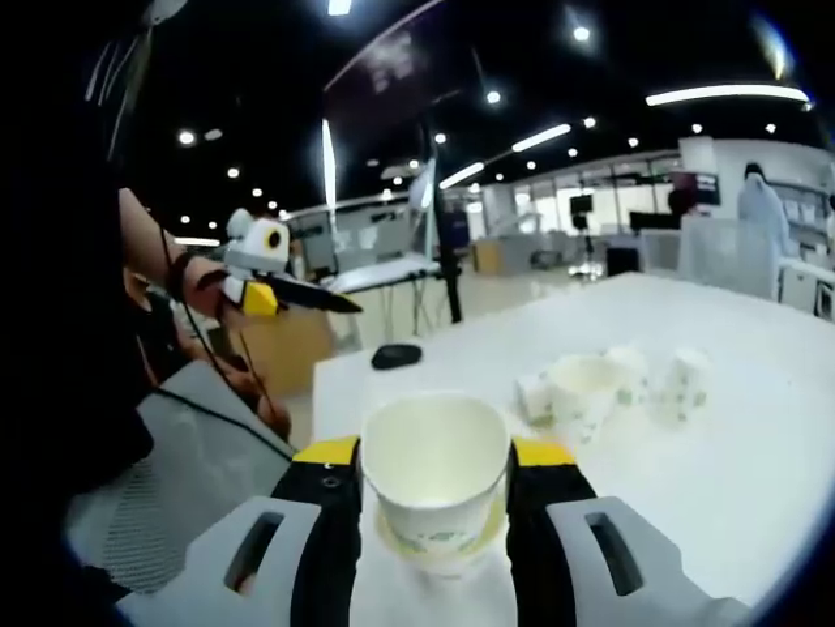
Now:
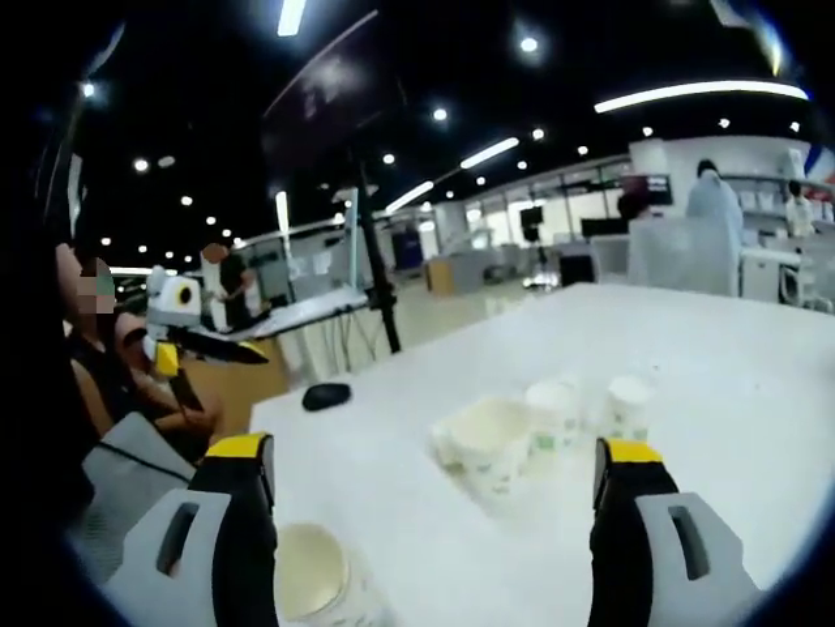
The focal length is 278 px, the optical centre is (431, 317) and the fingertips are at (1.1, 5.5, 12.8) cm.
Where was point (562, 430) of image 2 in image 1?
[638, 387]
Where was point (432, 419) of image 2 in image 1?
[509, 380]
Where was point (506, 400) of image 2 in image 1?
[593, 358]
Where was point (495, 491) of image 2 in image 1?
[581, 439]
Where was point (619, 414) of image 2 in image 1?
[684, 377]
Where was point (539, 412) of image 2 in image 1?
[622, 369]
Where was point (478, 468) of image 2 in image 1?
[573, 415]
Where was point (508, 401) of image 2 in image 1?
[595, 359]
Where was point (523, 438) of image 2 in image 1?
[611, 390]
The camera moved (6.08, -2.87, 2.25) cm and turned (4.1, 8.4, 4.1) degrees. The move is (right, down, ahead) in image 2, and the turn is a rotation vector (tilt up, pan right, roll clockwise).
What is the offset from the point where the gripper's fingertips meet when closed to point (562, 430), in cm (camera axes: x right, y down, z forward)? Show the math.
Same point in image 1: (638, 387)
Lens distortion: too large to triangulate
Estimated depth ≈ 21.0 cm
Right of the camera ≈ 11.5 cm
Down from the camera ≈ 9.9 cm
Offset = (right, down, depth) − fingertips = (11.5, 9.9, 21.0) − (1.1, 5.5, 12.8) = (10.4, 4.4, 8.2) cm
Between the fingers? no
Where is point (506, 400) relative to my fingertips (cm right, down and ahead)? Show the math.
Same point in image 1: (593, 358)
Lens distortion: too large to triangulate
Estimated depth ≈ 24.4 cm
Right of the camera ≈ 7.0 cm
Down from the camera ≈ 7.7 cm
Offset = (right, down, depth) − fingertips = (7.0, 7.7, 24.4) − (1.1, 5.5, 12.8) = (5.9, 2.2, 11.6) cm
Between the fingers? no
